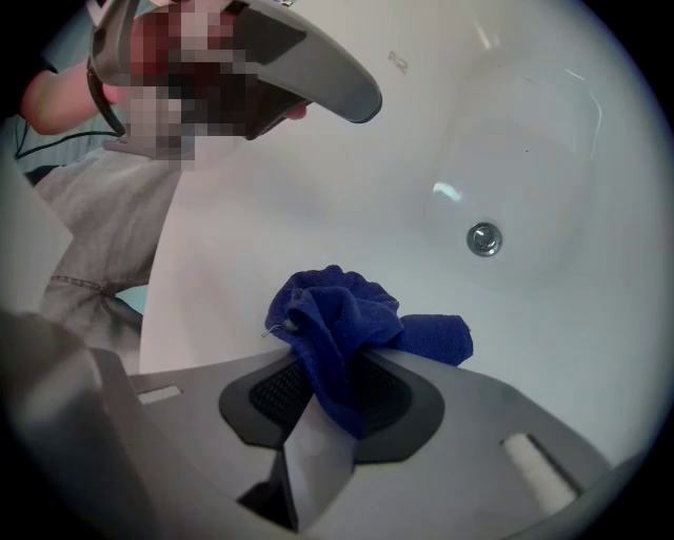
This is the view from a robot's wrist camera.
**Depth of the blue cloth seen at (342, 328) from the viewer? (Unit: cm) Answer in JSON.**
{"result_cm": 9.8}

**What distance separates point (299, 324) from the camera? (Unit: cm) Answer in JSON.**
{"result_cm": 9.4}

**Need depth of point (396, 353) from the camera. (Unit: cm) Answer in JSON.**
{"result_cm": 8.5}

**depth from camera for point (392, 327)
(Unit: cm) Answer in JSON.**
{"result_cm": 10.0}

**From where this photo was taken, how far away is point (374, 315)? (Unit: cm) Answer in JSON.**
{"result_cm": 10.1}

